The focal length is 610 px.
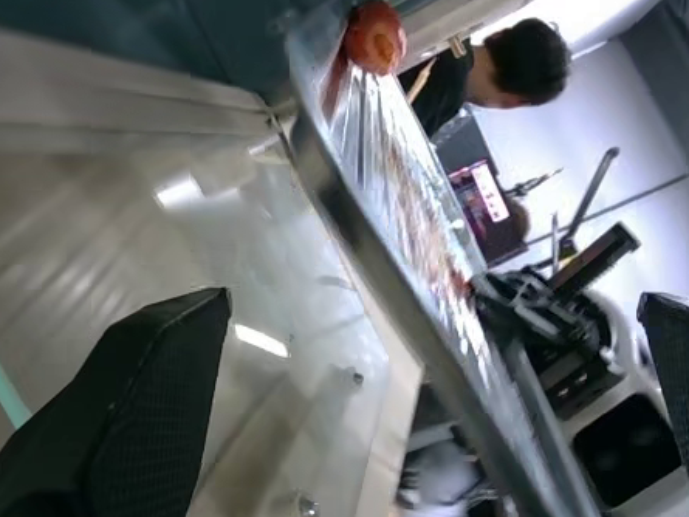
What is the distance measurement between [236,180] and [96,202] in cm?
10.5

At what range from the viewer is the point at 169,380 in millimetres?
79

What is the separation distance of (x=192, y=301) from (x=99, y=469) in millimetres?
36

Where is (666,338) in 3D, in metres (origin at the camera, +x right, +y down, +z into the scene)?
(0.051, 0.013, 0.093)

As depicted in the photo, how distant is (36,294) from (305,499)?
136 millimetres

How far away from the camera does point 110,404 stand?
0.066 metres

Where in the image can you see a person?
[505,62]

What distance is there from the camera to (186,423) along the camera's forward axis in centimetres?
8.4

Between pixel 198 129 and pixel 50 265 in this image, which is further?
pixel 198 129

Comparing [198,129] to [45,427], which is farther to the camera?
[198,129]

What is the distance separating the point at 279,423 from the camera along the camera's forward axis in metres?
0.253

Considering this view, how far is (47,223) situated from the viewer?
18.4 cm

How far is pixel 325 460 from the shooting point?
0.274m

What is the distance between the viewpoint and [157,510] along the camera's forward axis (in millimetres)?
74

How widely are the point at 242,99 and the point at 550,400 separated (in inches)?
9.61

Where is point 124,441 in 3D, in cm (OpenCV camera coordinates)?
(-2.3, 2.0, 6.6)

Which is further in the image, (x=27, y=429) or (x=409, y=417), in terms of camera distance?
(x=409, y=417)

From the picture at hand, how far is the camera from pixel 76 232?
0.194 meters
